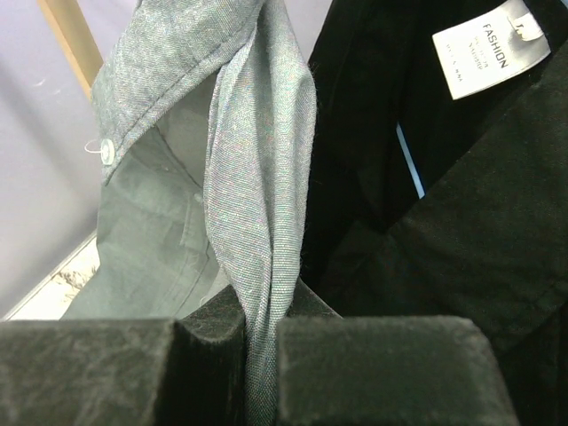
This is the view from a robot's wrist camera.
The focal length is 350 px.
Depth estimate for pixel x=445, y=216, please.

4.5 inches

Distance of pixel x=35, y=266 relative to pixel x=166, y=70?

23.3 inches

What is the distance between pixel x=395, y=83 and pixel x=415, y=67, measured point to point?

0.6 inches

How far away does pixel x=415, y=67 sit from the point where this was shot?

7.5 inches

Pick the farther one: pixel x=395, y=83 or pixel x=166, y=70.

pixel x=395, y=83

